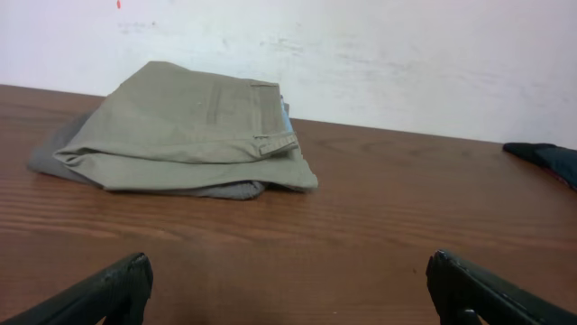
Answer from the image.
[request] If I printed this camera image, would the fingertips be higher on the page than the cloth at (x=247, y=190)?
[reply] No.
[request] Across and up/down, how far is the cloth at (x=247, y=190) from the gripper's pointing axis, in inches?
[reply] It's 2.1 inches to the left and 4.5 inches down.
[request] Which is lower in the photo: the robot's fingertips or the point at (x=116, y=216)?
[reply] The robot's fingertips are lower in the photo.
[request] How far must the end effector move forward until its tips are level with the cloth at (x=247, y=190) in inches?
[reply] 9.4 inches along the approach axis.
